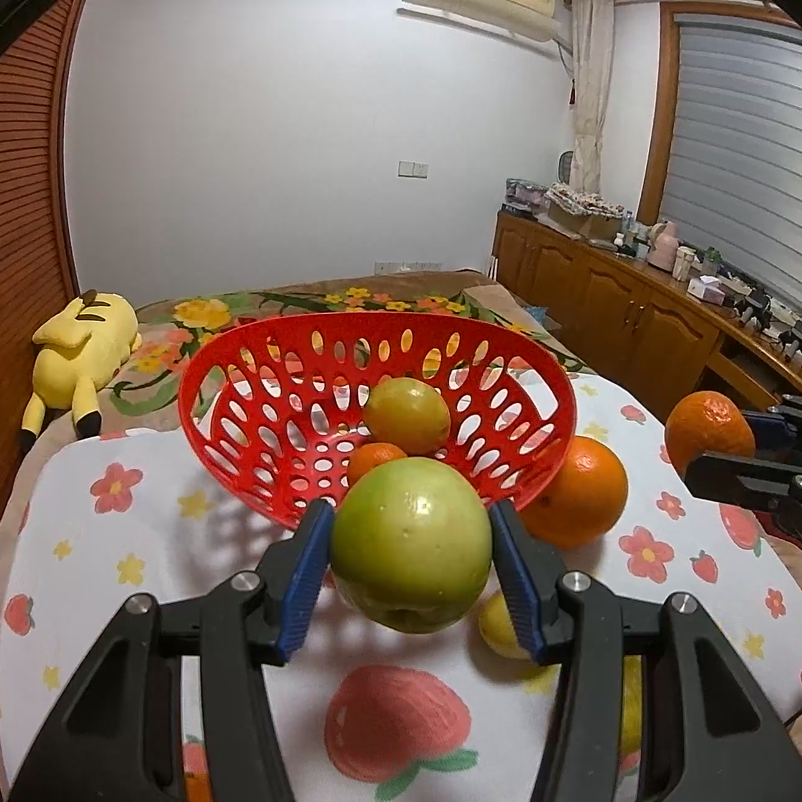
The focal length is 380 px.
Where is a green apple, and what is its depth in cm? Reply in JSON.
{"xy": [411, 546], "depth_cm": 9.5}
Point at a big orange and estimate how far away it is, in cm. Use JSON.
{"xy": [577, 500], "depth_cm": 21.2}
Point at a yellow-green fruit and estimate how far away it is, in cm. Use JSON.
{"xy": [408, 416], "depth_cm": 28.0}
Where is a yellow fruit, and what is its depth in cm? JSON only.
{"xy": [500, 627], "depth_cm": 17.1}
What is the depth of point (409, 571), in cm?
9.3
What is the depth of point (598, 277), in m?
1.505
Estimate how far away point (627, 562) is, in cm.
24.3
